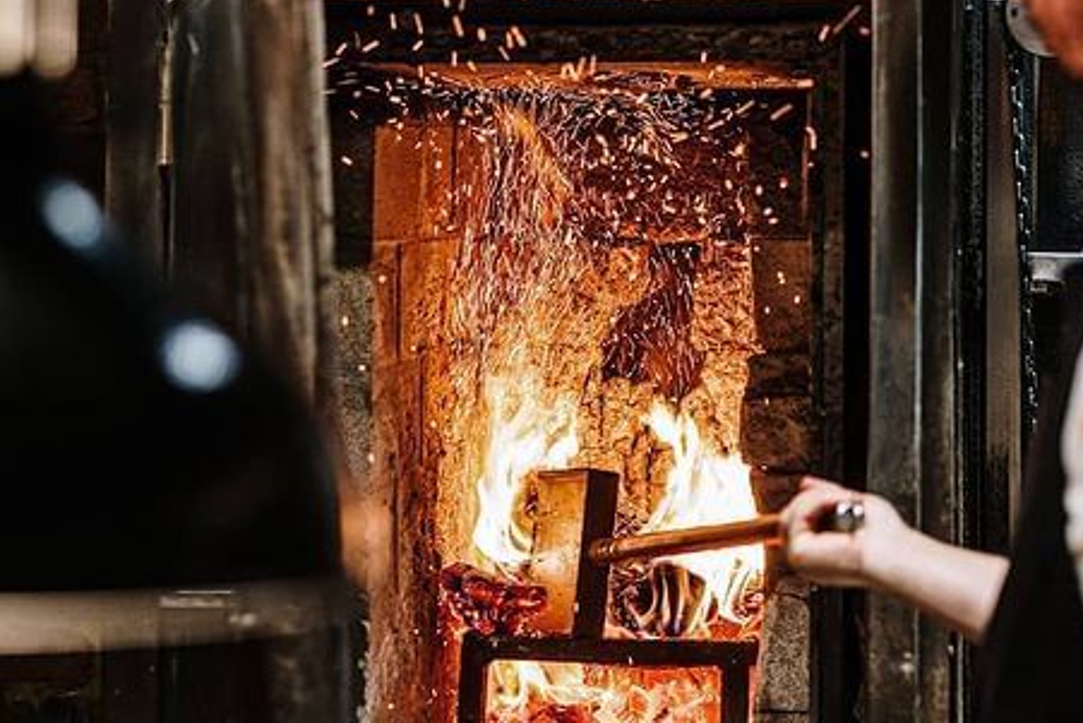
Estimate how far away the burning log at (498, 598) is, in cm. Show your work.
Edge pixels: (438, 575), (544, 604)
True size ≈ 28.8 cm
Size in the image = √((544 − 438)² + (604 − 575)²) = 110 px
Focal length ≈ 2010 px
Depth = focal length × true size / size in the image = 2010 × 28.8 / 110 = 526.3 cm
